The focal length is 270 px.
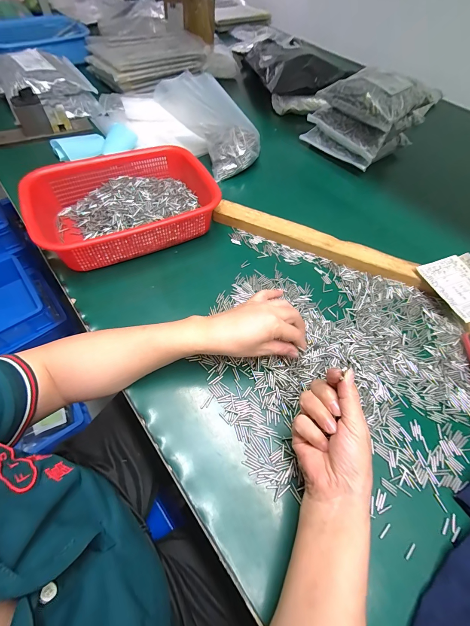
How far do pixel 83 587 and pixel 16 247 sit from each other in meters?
1.171

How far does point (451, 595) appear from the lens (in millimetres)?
256

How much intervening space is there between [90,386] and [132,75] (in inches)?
33.30

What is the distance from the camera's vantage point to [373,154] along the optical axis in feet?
1.951

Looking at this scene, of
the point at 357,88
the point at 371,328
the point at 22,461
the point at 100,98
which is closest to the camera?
the point at 22,461

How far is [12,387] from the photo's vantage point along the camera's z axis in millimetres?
268

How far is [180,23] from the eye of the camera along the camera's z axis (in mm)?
860

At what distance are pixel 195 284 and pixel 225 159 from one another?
31.4 cm

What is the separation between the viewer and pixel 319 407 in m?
0.270

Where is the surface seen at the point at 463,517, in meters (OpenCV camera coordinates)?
(0.241, 0.216, 0.290)

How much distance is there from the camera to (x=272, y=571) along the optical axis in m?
0.262

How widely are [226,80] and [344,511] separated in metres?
1.102

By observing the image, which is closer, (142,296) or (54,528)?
(54,528)

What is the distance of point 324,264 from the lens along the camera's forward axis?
47.8 centimetres

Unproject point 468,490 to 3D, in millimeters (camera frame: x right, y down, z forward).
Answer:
(254, 193, 298)

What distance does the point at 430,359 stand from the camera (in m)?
0.390

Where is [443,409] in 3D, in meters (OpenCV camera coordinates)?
(0.268, 0.124, 0.353)

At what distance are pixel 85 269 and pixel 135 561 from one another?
0.376 metres

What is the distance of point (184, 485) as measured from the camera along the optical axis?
0.966 feet

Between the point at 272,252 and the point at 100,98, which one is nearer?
the point at 272,252

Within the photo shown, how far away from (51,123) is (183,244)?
1.560 feet

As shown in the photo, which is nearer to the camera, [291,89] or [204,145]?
[204,145]

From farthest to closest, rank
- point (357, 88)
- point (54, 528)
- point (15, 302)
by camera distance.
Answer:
point (15, 302)
point (357, 88)
point (54, 528)
